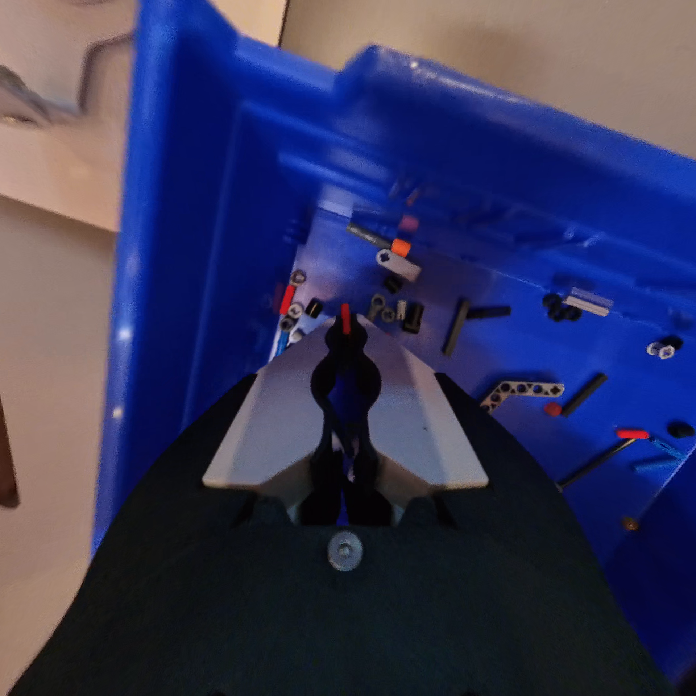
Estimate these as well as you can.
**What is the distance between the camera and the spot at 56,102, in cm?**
12.8 cm

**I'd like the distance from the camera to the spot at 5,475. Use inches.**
7.9 in

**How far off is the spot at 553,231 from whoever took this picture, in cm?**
8.3 cm

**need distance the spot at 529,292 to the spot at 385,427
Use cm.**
12.7 cm

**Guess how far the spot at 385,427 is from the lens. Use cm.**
7.6 cm

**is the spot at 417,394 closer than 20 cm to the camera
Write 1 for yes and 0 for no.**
1

